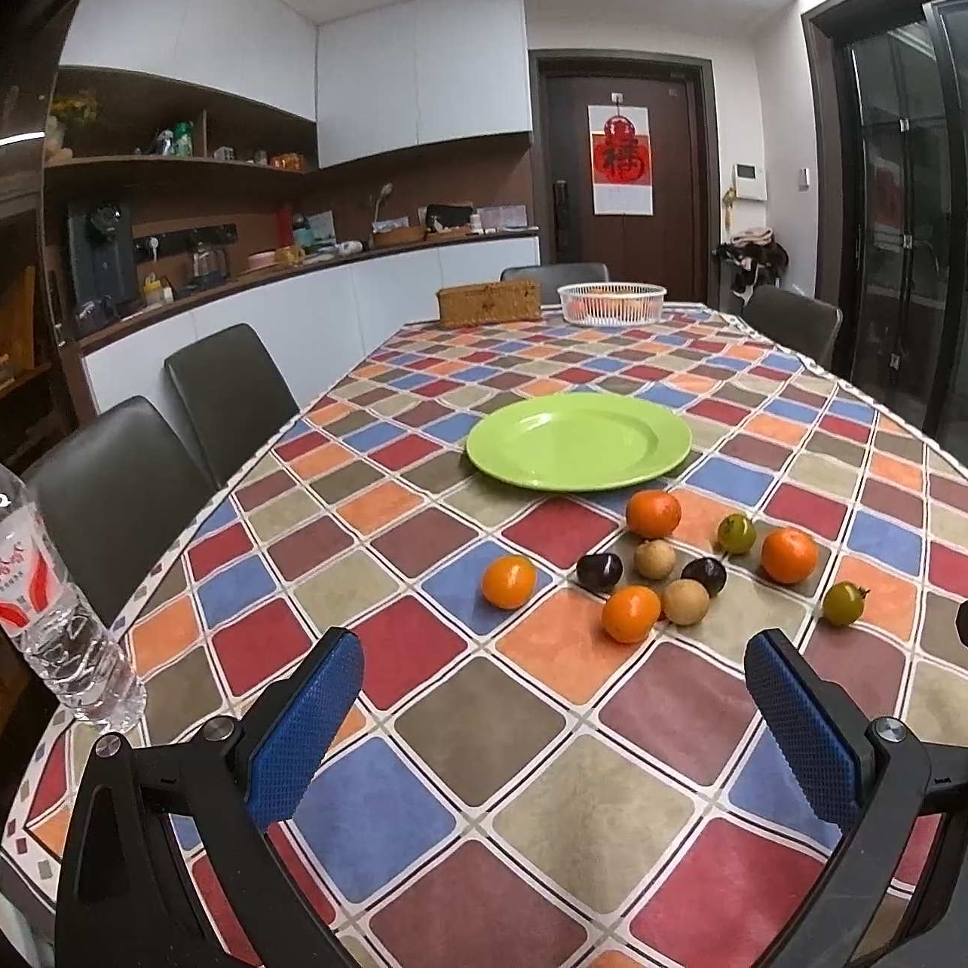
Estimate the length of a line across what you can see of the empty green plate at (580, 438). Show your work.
Physical size: about 21.8 cm
Edge pixels: (464, 442), (692, 442)
Size in the image = 692 - 464 = 228 px
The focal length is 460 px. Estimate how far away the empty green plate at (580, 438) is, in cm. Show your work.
Depth = focal length * physical size / size in the image = 460 * 21.8 / 228 = 44.0 cm
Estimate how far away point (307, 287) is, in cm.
143.0
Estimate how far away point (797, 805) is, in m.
0.157
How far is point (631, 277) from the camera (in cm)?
236.9
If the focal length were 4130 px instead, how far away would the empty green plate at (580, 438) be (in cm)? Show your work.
Depth = focal length * physical size / size in the image = 4130 * 21.8 / 228 = 394.9 cm
